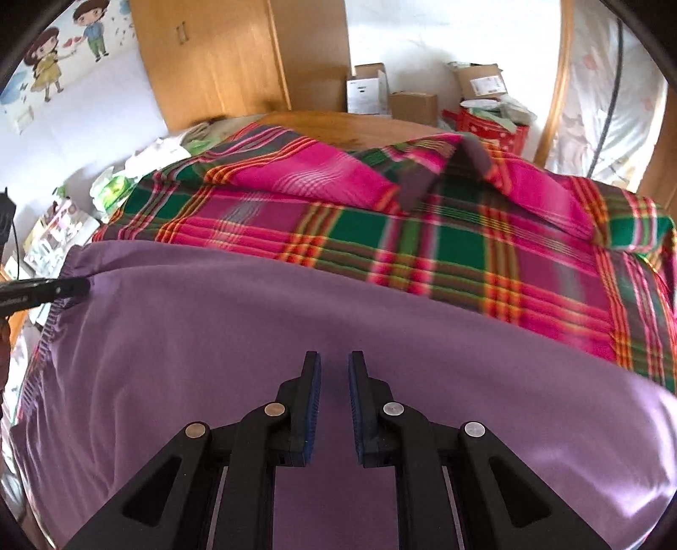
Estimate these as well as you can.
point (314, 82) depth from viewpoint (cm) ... 77
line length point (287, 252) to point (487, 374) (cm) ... 15
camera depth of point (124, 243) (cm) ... 19
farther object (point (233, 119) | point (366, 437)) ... point (233, 119)
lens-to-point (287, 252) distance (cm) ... 18
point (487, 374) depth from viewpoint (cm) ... 11
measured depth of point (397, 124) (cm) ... 31
